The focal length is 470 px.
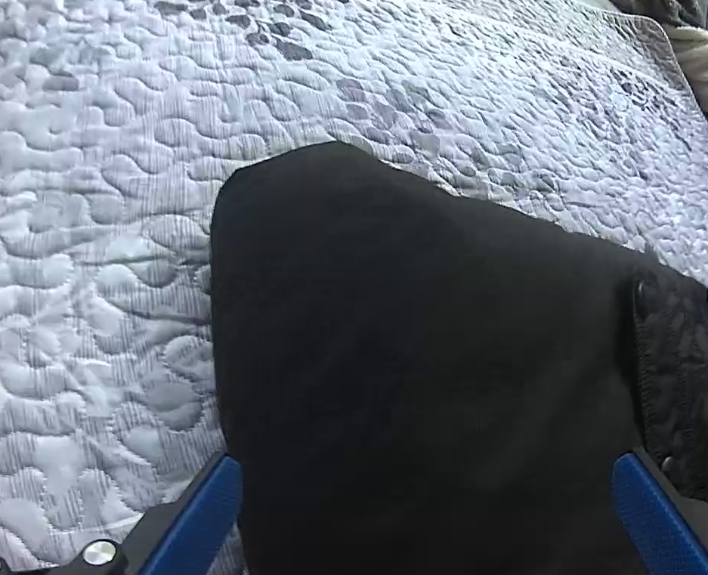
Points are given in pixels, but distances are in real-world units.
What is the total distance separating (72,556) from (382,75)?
13.60 inches

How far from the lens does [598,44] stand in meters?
0.569

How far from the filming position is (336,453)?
0.140 metres

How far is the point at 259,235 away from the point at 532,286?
0.103 meters

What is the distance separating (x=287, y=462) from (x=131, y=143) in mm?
185

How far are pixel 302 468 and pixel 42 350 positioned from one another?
12.1 centimetres

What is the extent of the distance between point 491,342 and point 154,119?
21.4cm

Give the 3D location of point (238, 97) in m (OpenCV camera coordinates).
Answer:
(-0.074, -0.116, 0.263)

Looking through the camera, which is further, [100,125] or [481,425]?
[100,125]

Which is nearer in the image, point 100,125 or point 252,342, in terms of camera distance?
point 252,342

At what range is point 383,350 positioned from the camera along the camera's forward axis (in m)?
0.149

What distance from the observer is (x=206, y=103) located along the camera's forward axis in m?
0.253

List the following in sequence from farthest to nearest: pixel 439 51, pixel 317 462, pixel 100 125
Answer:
pixel 439 51, pixel 100 125, pixel 317 462

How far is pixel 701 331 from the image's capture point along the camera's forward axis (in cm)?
20.6

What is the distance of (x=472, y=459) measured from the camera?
142mm

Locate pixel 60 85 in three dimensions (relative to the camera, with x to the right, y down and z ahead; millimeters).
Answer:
(-181, -122, 219)

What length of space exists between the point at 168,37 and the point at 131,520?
0.948ft

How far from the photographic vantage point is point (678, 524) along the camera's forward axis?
6.5 cm

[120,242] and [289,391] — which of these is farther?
[120,242]

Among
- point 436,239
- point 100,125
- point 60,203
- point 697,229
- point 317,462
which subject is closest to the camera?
point 317,462

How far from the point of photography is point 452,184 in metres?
0.296

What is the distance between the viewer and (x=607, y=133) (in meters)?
0.442

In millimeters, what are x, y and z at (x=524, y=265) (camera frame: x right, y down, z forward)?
(64, -9, 166)
